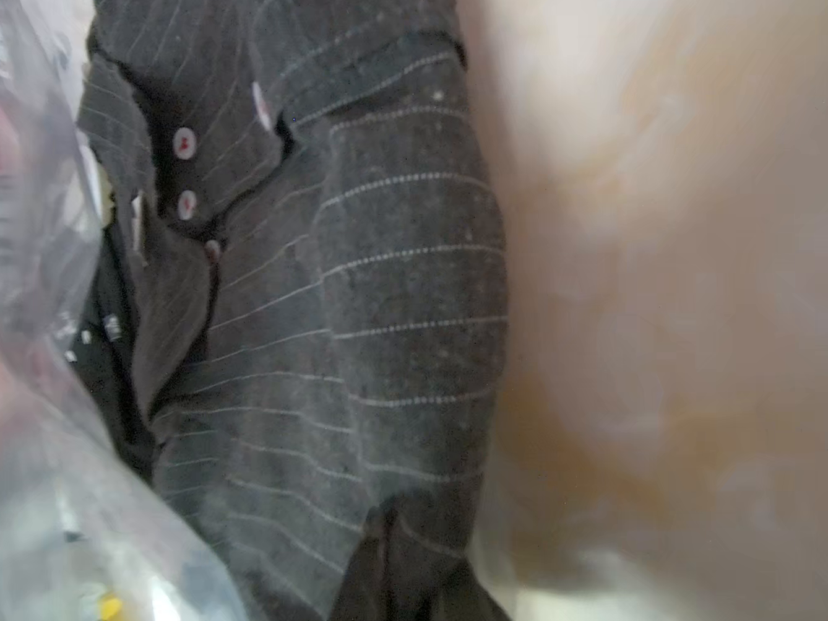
image from the wrist: is it up or down to get on the pinstriped shirt at x=319, y=360
Up.
Check whether the pinstriped shirt at x=319, y=360 lies right of the TCP. Yes or no?
No.
Along the gripper's forward direction, how far do the fingertips have left to the pinstriped shirt at x=319, y=360?
Around 4 centimeters.
